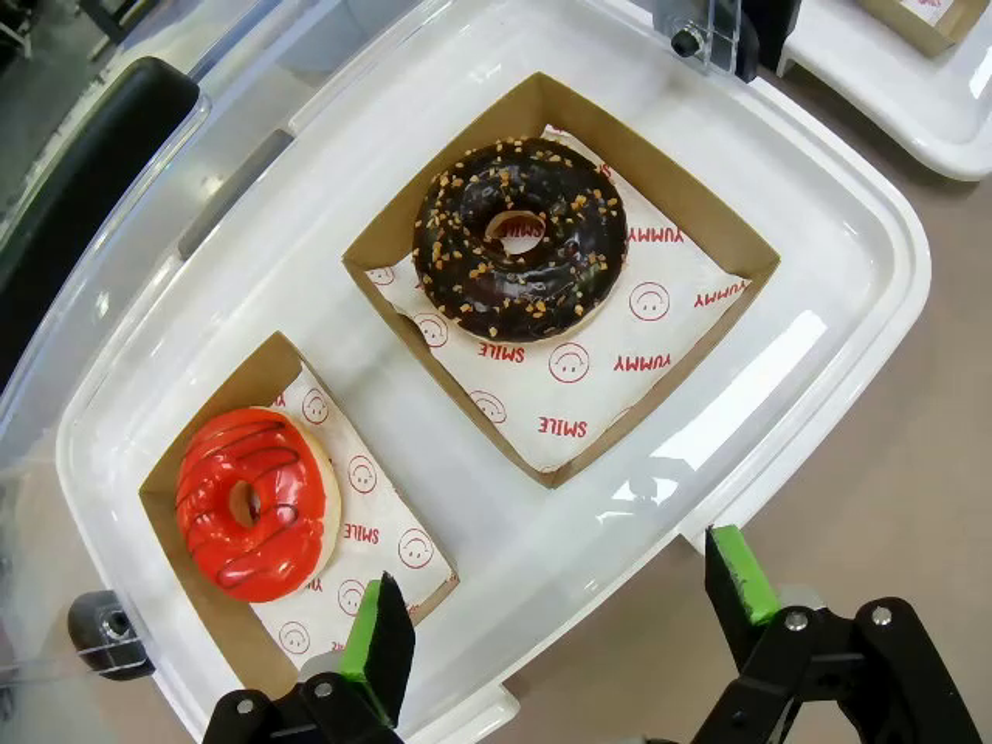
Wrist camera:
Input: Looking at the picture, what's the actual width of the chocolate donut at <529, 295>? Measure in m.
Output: 0.09 m
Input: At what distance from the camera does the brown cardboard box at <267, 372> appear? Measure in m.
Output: 0.26 m
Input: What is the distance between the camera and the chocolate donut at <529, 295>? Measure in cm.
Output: 22 cm
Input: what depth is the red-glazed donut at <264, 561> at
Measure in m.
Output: 0.23 m
